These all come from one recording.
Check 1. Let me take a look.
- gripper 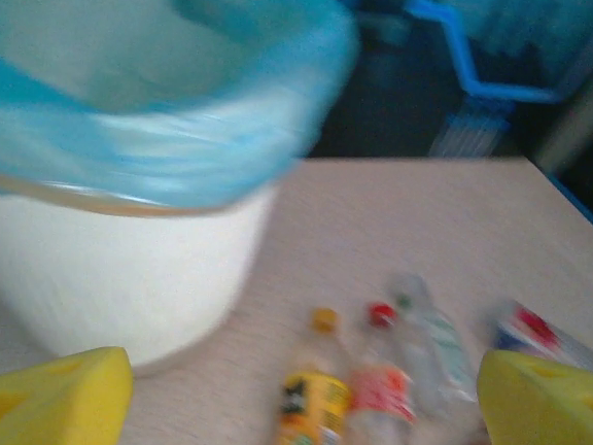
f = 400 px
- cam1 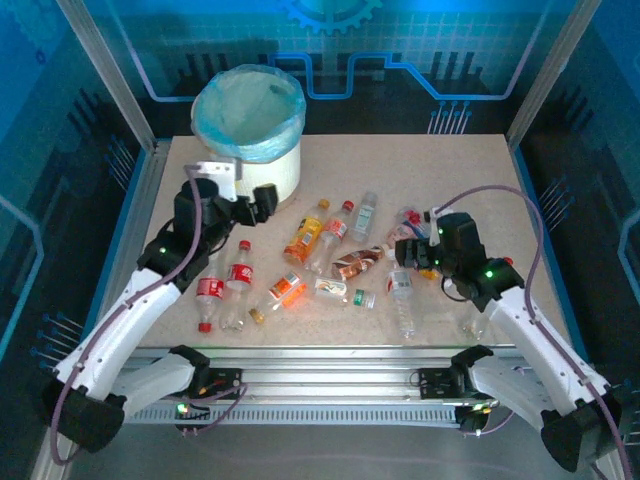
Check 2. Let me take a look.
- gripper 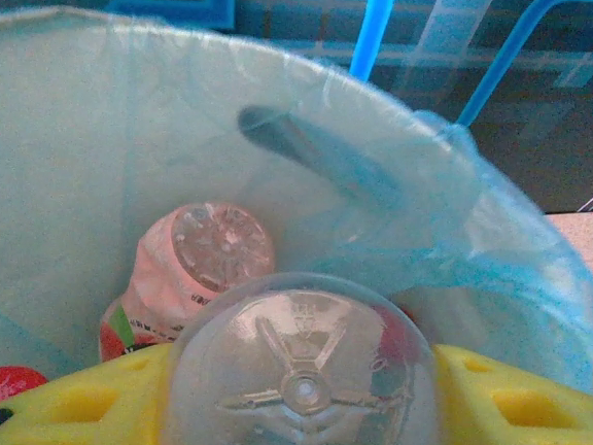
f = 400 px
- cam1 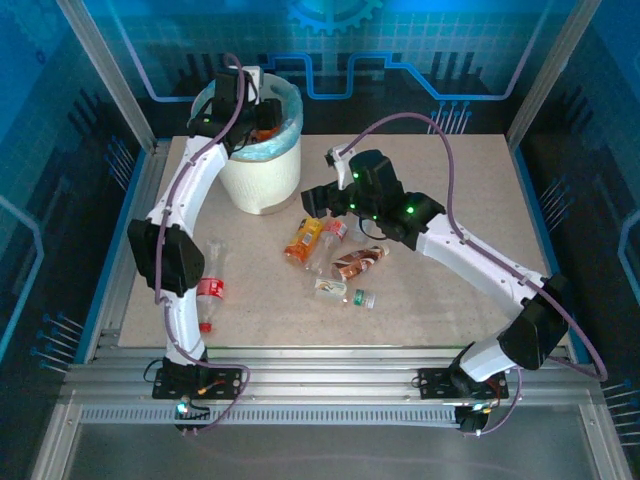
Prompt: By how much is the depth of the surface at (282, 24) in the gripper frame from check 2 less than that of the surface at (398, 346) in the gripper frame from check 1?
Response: 6.5 in.

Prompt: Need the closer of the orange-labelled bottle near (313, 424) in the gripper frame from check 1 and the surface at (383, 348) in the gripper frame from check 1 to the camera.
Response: The orange-labelled bottle near (313, 424) in the gripper frame from check 1.

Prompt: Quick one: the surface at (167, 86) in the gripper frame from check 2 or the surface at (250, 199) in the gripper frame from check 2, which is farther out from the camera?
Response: The surface at (250, 199) in the gripper frame from check 2.

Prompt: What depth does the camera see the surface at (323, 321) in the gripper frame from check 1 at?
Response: ~16.3 in.

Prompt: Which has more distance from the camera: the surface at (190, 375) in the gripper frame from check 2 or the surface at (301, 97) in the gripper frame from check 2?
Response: The surface at (301, 97) in the gripper frame from check 2.

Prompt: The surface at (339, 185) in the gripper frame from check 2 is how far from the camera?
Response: ~7.0 in.

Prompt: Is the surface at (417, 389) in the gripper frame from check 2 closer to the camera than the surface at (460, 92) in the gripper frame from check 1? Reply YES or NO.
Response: YES.

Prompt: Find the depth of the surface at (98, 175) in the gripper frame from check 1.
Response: ~6.3 in.

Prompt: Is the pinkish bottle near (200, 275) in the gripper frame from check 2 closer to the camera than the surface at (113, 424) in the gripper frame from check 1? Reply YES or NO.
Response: NO.

